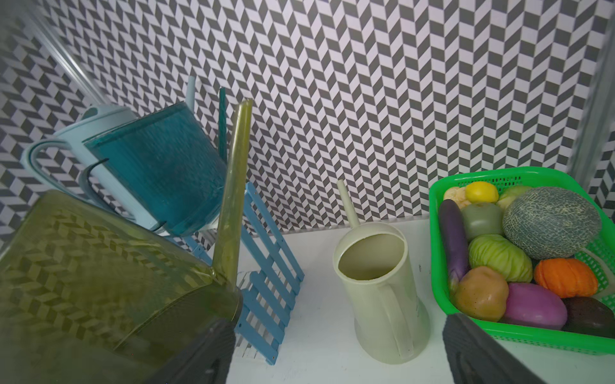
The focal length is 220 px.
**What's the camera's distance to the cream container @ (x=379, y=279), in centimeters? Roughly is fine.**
about 28 centimeters

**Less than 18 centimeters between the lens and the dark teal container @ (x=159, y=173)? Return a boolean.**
false

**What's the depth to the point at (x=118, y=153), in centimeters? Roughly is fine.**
about 32 centimeters

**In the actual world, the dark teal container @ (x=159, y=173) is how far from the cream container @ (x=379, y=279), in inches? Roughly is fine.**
about 15 inches

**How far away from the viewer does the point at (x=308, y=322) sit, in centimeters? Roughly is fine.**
about 48 centimeters

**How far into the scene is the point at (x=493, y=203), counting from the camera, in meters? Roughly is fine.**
about 0.47 meters

